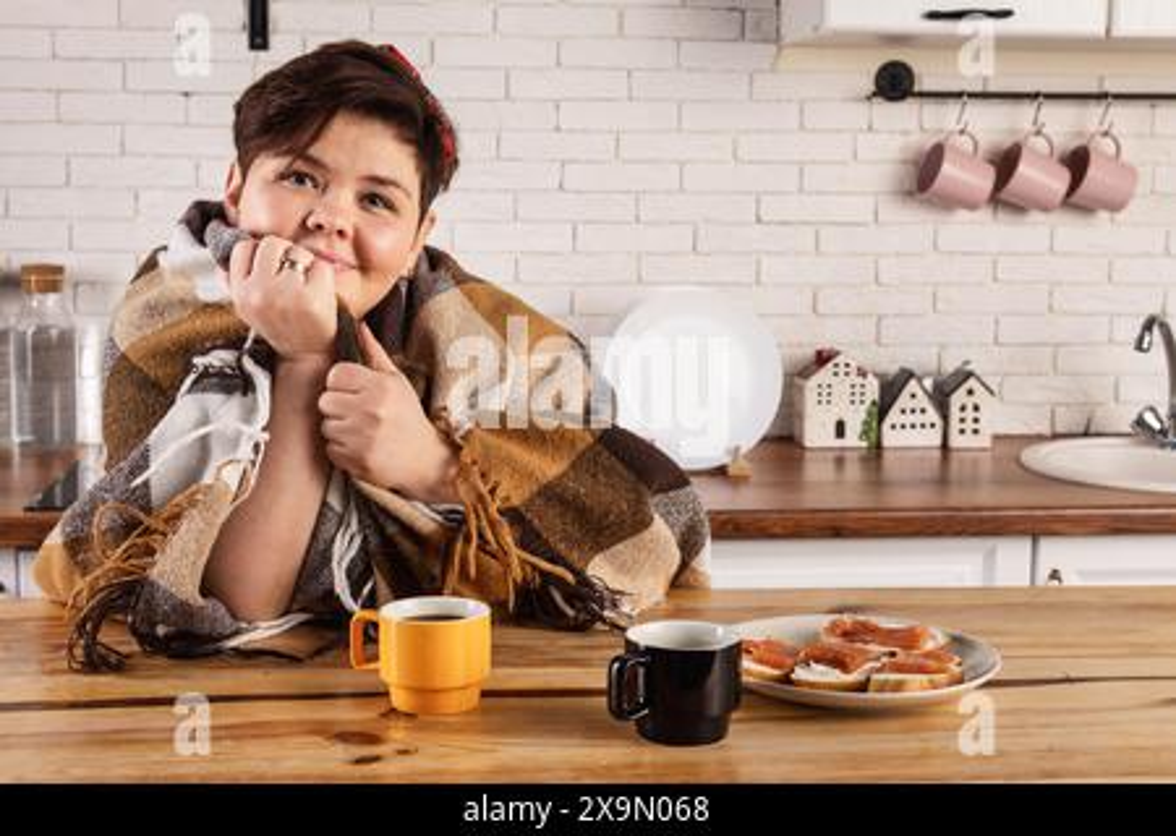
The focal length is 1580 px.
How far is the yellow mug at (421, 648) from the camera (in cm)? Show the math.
Endpoints: (349, 655), (492, 655)
Actual span ≈ 13.2 cm
Span in pixels = 492 - 349 = 143 px
Depth = focal length * actual span / span in pixels = 1580 * 13.2 / 143 = 145.8 cm
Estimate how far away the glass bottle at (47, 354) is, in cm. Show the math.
Endpoints: (43, 263), (42, 446)
Actual span ≈ 37.1 cm
Span in pixels = sqrt((43 - 42)^2 + (446 - 263)^2) = 183 px
Depth = focal length * actual span / span in pixels = 1580 * 37.1 / 183 = 320.3 cm
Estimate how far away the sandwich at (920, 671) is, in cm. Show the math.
Endpoints: (869, 676), (962, 667)
Actual span ≈ 8.8 cm
Span in pixels = sqrt((962 - 869)^2 + (676 - 667)^2) = 93 px
Depth = focal length * actual span / span in pixels = 1580 * 8.8 / 93 = 149.5 cm
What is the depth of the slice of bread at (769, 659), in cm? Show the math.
Endpoints: (741, 659), (797, 659)
Actual span ≈ 5.5 cm
Span in pixels = 797 - 741 = 56 px
Depth = focal length * actual span / span in pixels = 1580 * 5.5 / 56 = 155.2 cm
